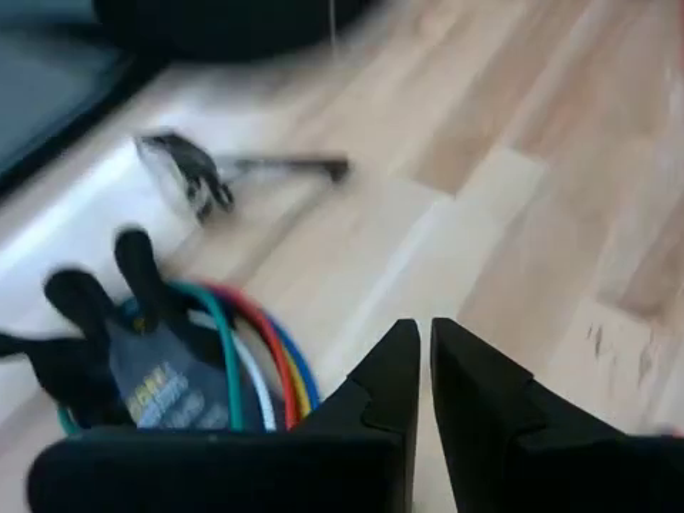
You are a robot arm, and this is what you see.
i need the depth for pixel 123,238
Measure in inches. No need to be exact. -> 11 in.
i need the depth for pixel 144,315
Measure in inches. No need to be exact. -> 9 in.
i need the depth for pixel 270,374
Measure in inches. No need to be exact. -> 9 in.
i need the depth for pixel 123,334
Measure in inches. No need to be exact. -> 9 in.
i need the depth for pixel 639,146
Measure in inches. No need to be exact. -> 11 in.
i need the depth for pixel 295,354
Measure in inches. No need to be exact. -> 9 in.
